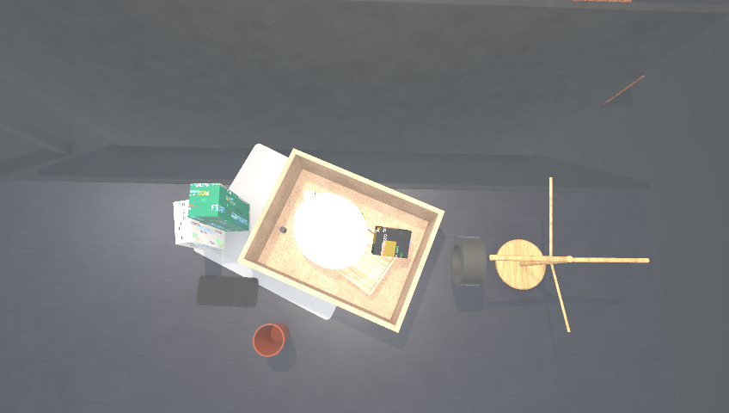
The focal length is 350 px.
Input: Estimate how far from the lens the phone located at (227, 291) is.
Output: ~88.9 centimetres
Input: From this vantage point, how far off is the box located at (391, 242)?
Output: ~85.7 centimetres
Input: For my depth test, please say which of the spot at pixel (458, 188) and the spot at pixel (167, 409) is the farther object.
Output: the spot at pixel (458, 188)
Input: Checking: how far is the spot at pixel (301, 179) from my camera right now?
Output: ~96.2 centimetres
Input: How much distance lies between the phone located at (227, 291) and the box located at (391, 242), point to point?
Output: ~43.8 centimetres
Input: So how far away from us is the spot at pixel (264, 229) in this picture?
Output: ~85.7 centimetres
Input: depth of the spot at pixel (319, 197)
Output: ~81.0 centimetres
